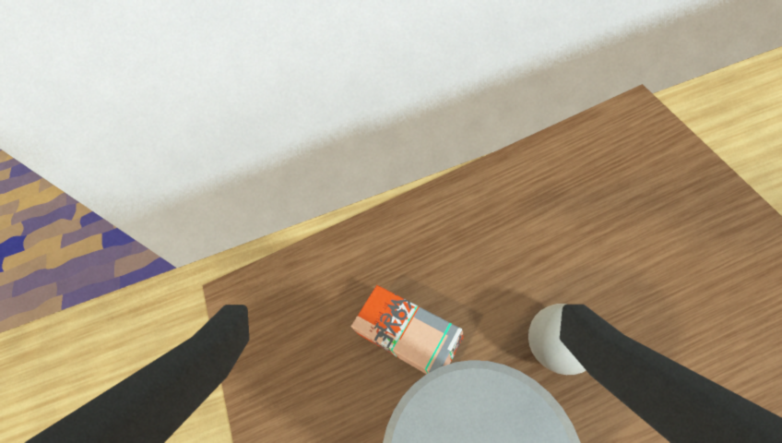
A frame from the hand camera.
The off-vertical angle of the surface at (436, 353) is 90°.
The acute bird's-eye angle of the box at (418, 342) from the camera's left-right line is 31°.
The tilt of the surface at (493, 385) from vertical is 90°.
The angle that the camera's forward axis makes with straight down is 31°.
